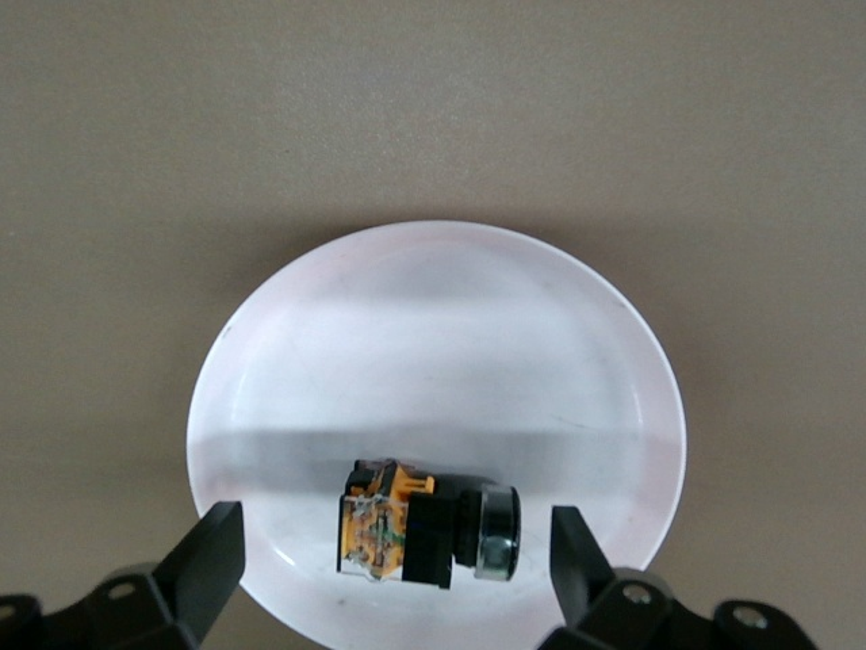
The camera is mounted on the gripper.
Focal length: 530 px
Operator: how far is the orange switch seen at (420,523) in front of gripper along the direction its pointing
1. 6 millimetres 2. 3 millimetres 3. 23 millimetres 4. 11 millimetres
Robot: 3. 23 millimetres
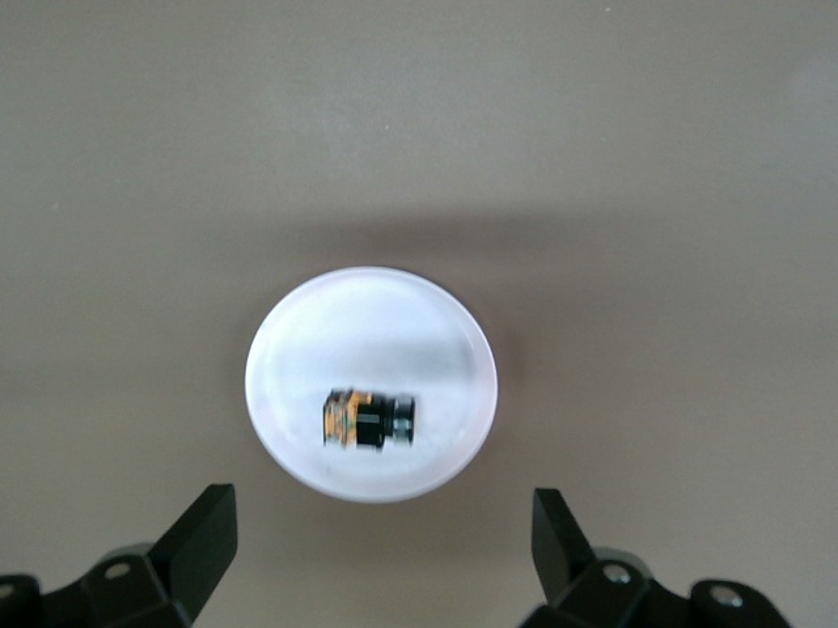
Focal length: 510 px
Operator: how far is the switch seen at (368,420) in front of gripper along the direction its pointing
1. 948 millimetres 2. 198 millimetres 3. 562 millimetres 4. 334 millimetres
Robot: 2. 198 millimetres
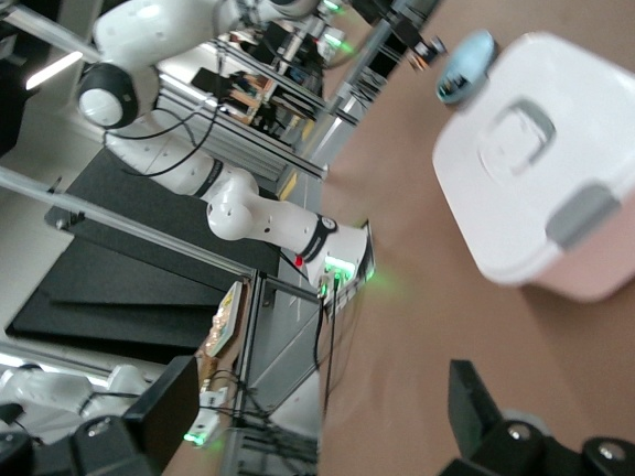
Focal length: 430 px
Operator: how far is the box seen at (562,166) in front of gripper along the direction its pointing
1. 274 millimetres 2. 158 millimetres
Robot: 1. 274 millimetres
